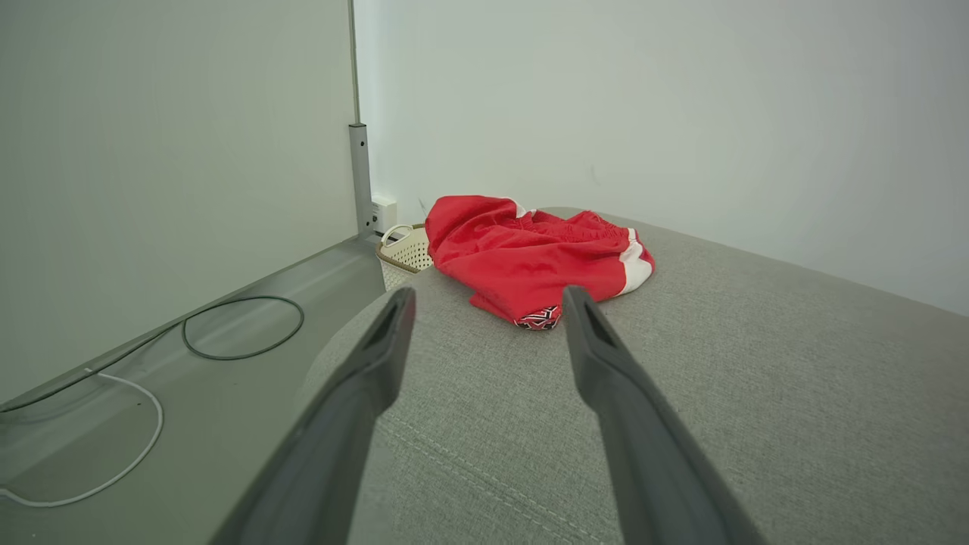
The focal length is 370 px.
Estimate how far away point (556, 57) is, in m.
0.675
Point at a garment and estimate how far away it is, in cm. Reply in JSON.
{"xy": [529, 253], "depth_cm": 32.4}
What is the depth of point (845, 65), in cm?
47.7
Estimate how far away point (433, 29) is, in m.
0.781
